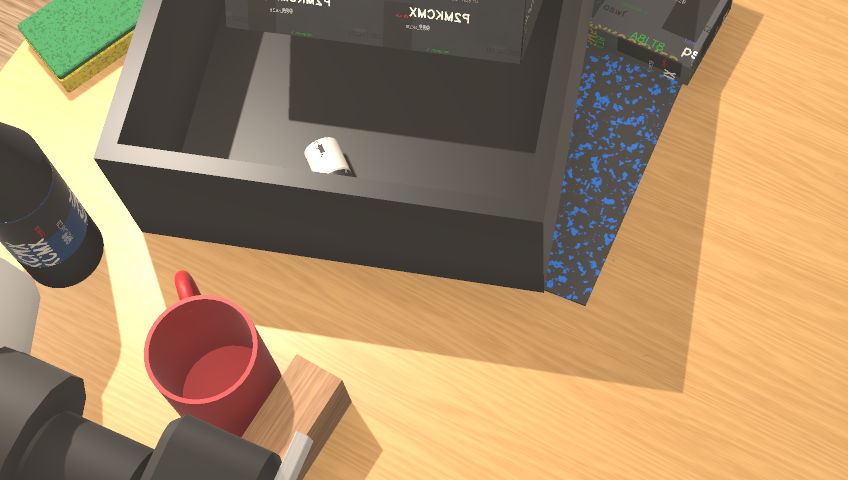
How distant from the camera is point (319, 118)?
3.421ft

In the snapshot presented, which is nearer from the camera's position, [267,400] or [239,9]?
[267,400]

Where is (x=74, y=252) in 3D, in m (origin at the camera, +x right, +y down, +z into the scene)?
(-0.247, 0.009, 0.973)

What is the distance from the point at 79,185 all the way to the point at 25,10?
3.813ft

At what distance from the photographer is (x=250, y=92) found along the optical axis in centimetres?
105.7

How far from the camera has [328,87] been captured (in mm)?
1053

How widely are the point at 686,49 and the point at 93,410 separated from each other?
0.499 metres

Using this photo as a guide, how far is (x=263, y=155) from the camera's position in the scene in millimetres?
1034

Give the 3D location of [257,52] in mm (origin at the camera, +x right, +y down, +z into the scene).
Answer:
(-129, -146, 1071)

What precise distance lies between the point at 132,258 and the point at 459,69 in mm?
283

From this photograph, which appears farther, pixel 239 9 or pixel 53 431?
pixel 239 9

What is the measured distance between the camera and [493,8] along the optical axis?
92.5cm

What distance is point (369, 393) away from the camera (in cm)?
95.4

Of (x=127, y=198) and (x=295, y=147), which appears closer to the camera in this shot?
(x=127, y=198)

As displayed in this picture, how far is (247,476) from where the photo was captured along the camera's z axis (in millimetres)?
566

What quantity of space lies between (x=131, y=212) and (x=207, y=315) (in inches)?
4.67

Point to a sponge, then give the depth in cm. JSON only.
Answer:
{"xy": [81, 36], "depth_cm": 106.2}

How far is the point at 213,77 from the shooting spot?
1065mm
